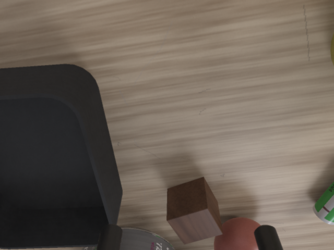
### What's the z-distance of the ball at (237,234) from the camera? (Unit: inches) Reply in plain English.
From where the picture was taken, the ball at (237,234) is about 7.9 inches away.

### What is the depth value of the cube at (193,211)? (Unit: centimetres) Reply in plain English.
The cube at (193,211) has a depth from the camera of 18.3 centimetres.

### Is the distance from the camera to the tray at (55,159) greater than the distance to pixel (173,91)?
yes

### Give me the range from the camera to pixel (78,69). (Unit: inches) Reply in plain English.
The z-distance from the camera to pixel (78,69) is 6.2 inches.

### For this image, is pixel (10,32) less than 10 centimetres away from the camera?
no

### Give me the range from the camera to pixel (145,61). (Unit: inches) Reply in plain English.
The estimated depth of pixel (145,61) from the camera is 6.2 inches.

